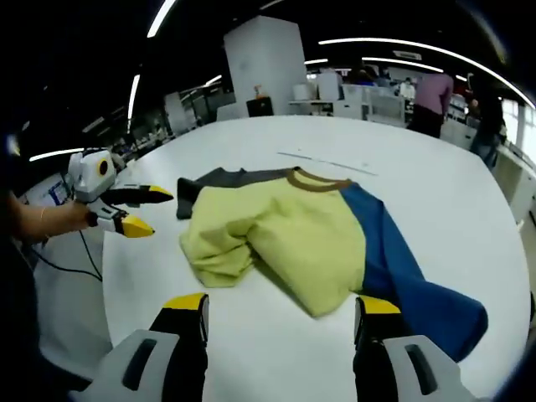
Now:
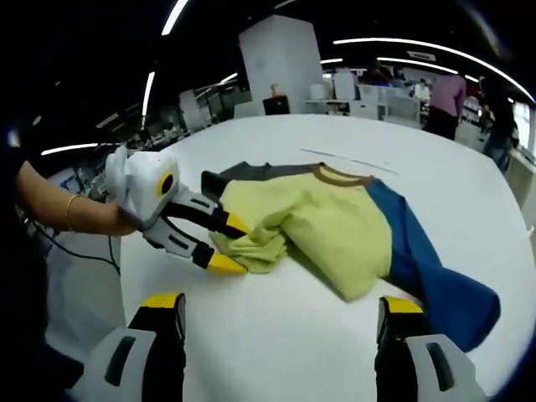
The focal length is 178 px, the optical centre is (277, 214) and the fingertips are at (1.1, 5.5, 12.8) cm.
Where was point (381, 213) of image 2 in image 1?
[356, 220]
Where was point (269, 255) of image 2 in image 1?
[233, 269]
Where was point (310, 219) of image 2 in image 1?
[277, 230]
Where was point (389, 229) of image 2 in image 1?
[364, 238]
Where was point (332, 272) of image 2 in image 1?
[299, 287]
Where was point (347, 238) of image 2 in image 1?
[316, 250]
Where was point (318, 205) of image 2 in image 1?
[288, 214]
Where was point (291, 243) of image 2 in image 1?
[257, 255]
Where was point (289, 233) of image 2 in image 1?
[254, 244]
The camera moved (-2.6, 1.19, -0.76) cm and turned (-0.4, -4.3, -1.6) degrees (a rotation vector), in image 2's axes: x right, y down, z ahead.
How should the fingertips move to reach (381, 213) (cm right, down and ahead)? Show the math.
In image 1: (356, 220)
Lens distortion: too large to triangulate
Depth ≈ 23.1 cm
Right of the camera ≈ 15.3 cm
Down from the camera ≈ -0.1 cm
From the fingertips = (right, down, depth) − fingertips = (15.3, -0.1, 23.1) − (1.1, 5.5, 12.8) = (14.2, -5.6, 10.3) cm
Is that point where the fingertips would close? no
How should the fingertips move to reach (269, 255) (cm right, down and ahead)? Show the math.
In image 1: (233, 269)
Lens distortion: small
With the camera's turn undone = (233, 269) rotated by (0.4, 4.3, 1.6) degrees = (246, 266)
Shift in x = 246 − 269 = -23 px
Pixels from centre = 246 − 277 = -31 px
Depth = (focal length × move right − pixels from centre × move ahead) / shift = (178 × (-2.6) − (-31) × (-0.76)) / (-23) = (-462.8 − 23.56) / (-23) = -486.36 / (-23) = 21.1 cm
Right of the camera = (x − centre x) × depth / focal length = (269 − 277) × 21.1 / 178 = -0.9 cm
Down from the camera = (y − centre y) × depth / focal length = (255 − 214) × 21.1 / 178 = 4.9 cm
From the fingertips = (right, down, depth) − fingertips = (-0.9, 4.9, 21.1) − (1.1, 5.5, 12.8) = (-2.0, -0.6, 8.3) cm
Is that point where the fingertips would close? no
